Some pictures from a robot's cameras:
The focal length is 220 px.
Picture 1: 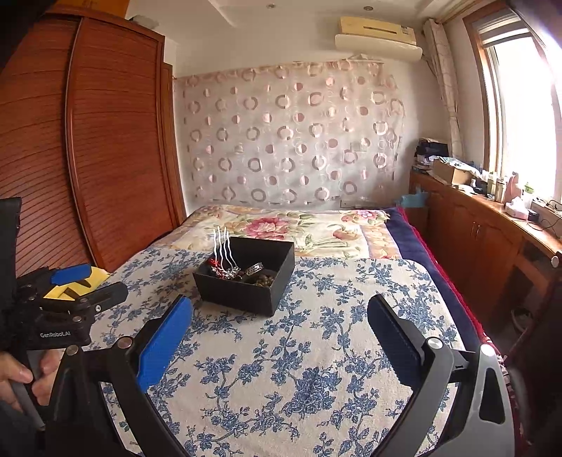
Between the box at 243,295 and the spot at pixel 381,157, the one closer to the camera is the box at 243,295.
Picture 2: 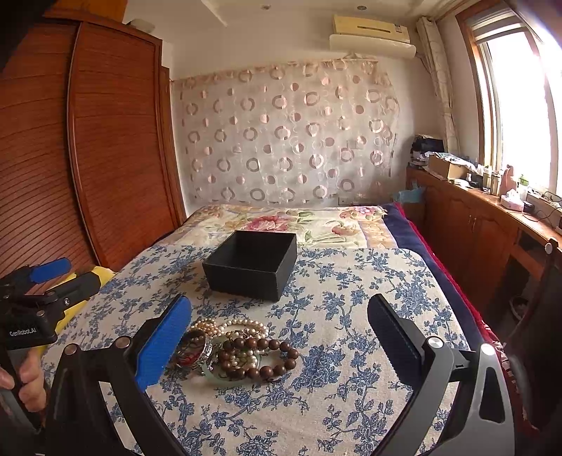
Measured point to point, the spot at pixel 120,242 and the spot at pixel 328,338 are 109.3 cm apart.
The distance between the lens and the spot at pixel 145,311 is 30.4 cm.
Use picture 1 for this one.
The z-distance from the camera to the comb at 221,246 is 37.3 cm.
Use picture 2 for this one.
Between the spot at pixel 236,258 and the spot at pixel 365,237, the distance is 83.7 cm.
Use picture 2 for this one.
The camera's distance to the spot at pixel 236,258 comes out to 42.4 cm.
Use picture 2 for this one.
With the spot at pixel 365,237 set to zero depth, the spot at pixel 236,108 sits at 79.2 cm.
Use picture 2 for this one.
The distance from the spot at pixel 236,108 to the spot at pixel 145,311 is 210.7 cm.
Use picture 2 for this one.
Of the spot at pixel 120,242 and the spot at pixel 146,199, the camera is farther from the spot at pixel 146,199.
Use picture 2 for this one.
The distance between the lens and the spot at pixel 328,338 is 24.9 cm.
